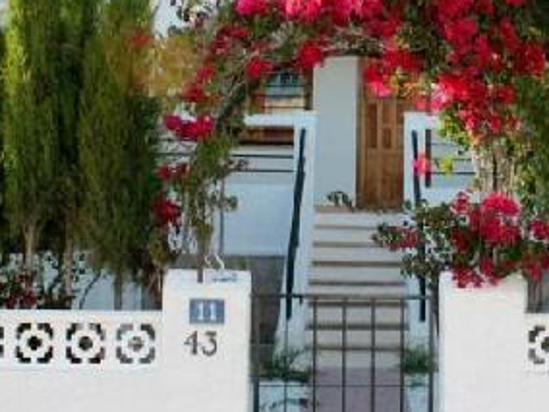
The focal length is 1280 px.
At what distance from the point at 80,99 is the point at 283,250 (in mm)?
6520

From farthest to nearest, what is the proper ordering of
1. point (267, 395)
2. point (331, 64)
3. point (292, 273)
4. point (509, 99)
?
point (331, 64)
point (292, 273)
point (267, 395)
point (509, 99)

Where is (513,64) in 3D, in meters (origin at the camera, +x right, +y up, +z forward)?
(1.46, 0.86, 7.74)

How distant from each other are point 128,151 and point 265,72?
1.34 m

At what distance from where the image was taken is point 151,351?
7.99m

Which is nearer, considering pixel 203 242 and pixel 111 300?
pixel 203 242

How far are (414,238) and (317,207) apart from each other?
8.17 m

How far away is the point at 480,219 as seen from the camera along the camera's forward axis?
759 cm

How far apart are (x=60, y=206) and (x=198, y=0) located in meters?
1.93

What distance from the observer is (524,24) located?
7.80 metres

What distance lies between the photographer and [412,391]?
11039mm

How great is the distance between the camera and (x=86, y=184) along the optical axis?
895cm

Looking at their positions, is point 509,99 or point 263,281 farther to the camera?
point 263,281

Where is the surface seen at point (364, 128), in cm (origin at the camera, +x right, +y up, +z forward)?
(130, 112, 1859)

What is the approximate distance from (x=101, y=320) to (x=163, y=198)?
50.6 inches

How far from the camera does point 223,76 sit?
801 centimetres

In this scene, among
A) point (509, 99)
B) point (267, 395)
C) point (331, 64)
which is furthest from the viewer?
point (331, 64)

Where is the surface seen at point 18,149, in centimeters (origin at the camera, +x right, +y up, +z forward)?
(-174, 39, 895)

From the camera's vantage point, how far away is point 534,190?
26.3 ft

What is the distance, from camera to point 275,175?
1668 centimetres

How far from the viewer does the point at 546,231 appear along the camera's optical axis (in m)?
7.62

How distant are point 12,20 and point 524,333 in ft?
13.5
